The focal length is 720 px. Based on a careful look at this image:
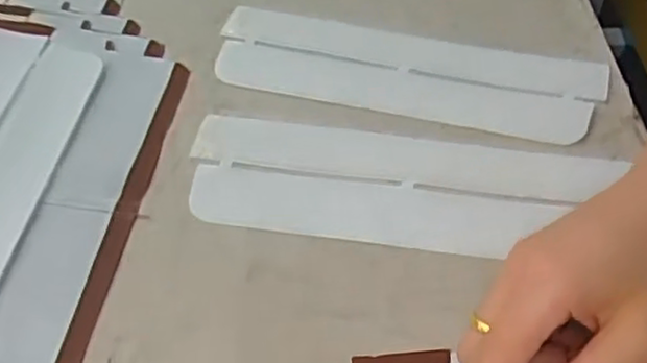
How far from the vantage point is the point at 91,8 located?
46.5cm

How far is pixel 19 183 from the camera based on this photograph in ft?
1.221

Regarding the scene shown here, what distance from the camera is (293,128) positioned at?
393 millimetres

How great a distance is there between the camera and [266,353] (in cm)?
31.2

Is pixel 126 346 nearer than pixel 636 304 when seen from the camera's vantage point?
No

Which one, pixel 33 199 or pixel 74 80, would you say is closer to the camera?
pixel 33 199

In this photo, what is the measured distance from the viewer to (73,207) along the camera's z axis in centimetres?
36.5

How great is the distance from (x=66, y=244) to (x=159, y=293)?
0.175ft

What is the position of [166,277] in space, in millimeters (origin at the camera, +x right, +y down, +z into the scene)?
(-71, 44, 340)

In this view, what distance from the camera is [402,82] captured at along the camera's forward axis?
0.412m

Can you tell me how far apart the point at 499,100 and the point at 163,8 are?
0.214 m

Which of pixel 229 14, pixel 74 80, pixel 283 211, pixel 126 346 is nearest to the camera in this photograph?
pixel 126 346

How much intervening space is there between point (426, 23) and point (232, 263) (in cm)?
20.2

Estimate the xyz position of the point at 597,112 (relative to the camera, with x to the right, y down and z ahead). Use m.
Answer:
(0.152, -0.038, 0.386)

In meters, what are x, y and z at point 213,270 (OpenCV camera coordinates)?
(-0.050, 0.041, 0.341)

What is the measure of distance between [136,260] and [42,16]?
0.619 feet

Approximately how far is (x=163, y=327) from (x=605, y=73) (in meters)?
0.275

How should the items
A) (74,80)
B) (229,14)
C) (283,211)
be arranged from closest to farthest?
(283,211) → (74,80) → (229,14)

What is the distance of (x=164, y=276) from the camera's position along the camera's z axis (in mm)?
341

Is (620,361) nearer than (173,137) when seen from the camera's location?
Yes

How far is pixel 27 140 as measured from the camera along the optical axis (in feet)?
1.277

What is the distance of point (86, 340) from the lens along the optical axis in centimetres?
32.3
